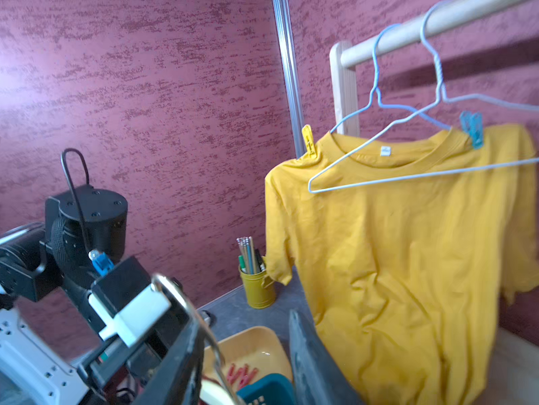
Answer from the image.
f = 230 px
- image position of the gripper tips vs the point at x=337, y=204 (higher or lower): lower
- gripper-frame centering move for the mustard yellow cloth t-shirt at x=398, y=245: right by 287 mm; down by 177 mm
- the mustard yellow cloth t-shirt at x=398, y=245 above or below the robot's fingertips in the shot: above
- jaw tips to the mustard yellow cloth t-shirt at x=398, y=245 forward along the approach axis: 285 mm
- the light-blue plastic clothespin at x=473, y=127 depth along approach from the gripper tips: 286 mm
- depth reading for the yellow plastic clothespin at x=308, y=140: 402 mm
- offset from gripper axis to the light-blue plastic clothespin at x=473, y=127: right by 339 mm; up by 25 mm
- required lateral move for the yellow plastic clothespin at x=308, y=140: right
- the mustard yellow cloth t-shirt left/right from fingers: right by 287 mm
